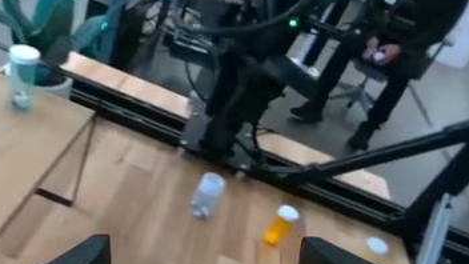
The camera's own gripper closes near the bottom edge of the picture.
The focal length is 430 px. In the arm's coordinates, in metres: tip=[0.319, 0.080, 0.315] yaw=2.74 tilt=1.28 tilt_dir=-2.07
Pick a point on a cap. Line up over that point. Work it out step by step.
Cap: at (25, 56)
Going straight down, the gripper lands: below the picture
Offset right in the picture ≈ -0.122 m
Offset up in the picture ≈ 0.321 m
Picture right, in the arm's axes = (cos(yaw), sin(yaw)) = (cos(2.74), sin(2.74)) = (-0.920, 0.391)
Picture up, in the arm's axes = (-sin(yaw), cos(yaw)) = (-0.391, -0.920)
Move = offset right × picture right + offset up × picture up = -0.122 × (-0.920, 0.391) + 0.321 × (-0.391, -0.920) = (-0.013, -0.343) m
Target = tip + move = (0.319, 0.080) + (-0.013, -0.343) = (0.306, -0.263) m
Length of the move = √((-0.013)² + (-0.343)²) = 0.343 m
Lined up already (within 0.02 m)? 0.343 ≥ 0.02, so no
